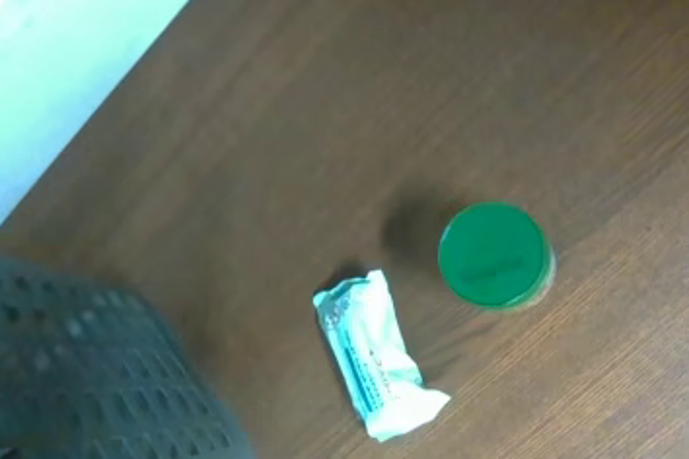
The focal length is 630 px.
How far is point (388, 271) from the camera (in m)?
0.502
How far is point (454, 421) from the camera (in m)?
0.468
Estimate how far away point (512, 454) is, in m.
0.451
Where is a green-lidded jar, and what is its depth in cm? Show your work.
Position in the image: (495, 255)
Edges: (438, 255), (553, 255)
Apparent span = 553 - 438 = 115 px
True span: about 7.0 cm
Distance = focal length * true span / apparent span = 630 * 7.0 / 115 = 38.3 cm
